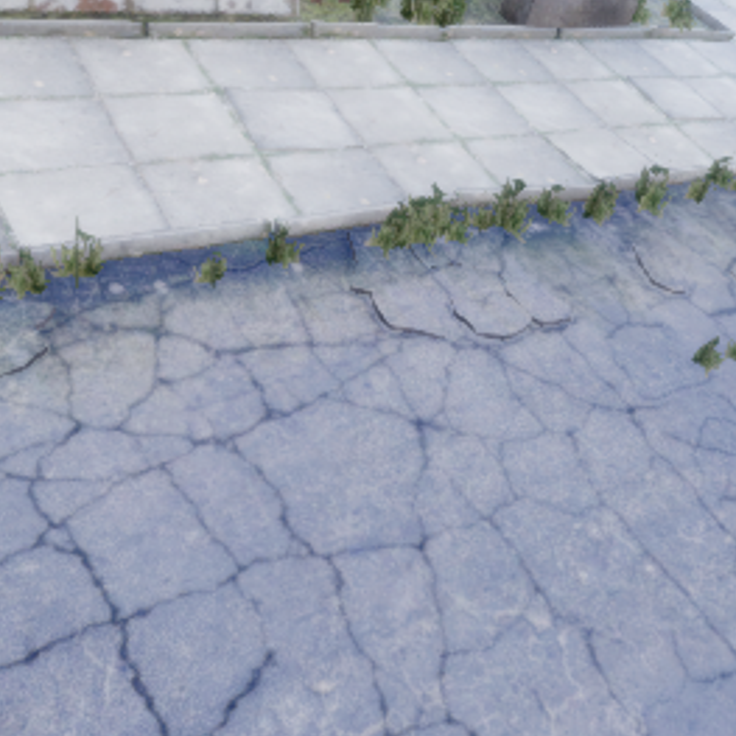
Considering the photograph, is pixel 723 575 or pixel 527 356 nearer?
pixel 723 575

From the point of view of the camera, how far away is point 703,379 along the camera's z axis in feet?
22.0

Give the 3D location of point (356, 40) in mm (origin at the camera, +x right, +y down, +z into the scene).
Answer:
(-69, -3573, 9636)

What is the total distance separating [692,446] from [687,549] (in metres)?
0.93

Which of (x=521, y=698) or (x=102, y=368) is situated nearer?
(x=521, y=698)

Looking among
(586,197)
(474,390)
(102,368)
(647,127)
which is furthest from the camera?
(647,127)

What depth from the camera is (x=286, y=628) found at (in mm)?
4814

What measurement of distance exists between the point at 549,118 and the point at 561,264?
8.50 feet

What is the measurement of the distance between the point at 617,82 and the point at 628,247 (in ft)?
11.5

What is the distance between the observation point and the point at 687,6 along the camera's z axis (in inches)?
456

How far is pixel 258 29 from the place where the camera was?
9146 mm

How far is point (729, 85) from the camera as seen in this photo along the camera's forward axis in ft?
36.1

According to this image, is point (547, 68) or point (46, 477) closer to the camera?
point (46, 477)

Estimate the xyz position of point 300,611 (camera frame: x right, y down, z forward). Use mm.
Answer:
(-290, 1228, 4888)

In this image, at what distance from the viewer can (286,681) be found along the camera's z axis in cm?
462

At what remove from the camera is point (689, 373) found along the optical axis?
6.72m

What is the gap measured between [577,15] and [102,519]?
343 inches

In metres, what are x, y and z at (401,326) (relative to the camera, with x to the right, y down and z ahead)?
(0.28, -0.32, 6.43)

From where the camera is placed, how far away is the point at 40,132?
24.3 ft

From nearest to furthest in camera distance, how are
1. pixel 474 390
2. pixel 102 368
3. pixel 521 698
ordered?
pixel 521 698 < pixel 102 368 < pixel 474 390

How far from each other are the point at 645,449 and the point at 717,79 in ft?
23.6

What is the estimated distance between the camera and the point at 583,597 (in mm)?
5177

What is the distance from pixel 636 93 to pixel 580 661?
7519 mm
